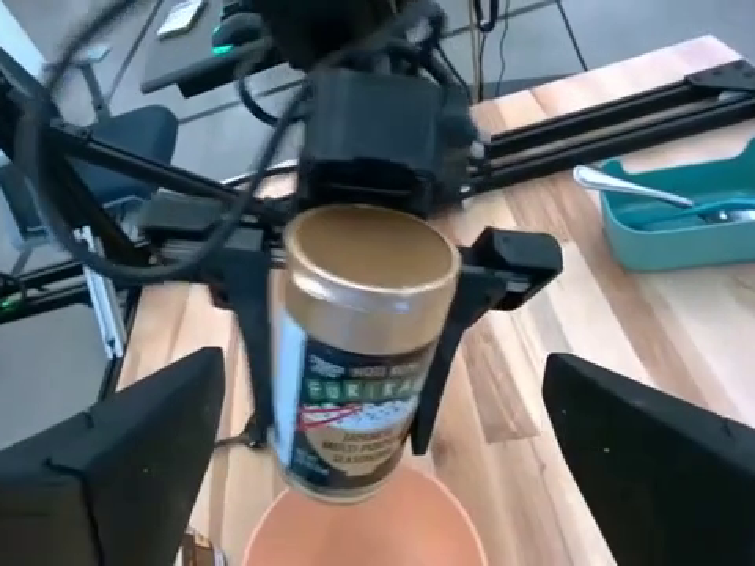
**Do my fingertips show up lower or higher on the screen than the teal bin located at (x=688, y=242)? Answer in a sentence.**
In the image, the fingertips appear lower than the teal bin located at (x=688, y=242).

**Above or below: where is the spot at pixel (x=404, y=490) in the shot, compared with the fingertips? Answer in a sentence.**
In the shot, the spot at pixel (x=404, y=490) is below the fingertips.

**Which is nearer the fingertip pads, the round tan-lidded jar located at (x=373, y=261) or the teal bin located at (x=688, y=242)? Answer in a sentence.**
Measured against the round tan-lidded jar located at (x=373, y=261) and the teal bin, the gripper tips sit closer to the round tan-lidded jar.

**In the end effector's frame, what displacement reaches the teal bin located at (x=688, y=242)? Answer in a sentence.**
In the end effector's frame, the offset from the fingertips to the teal bin located at (x=688, y=242) is 10.6 inches right, 2.2 inches down and 11.8 inches forward.

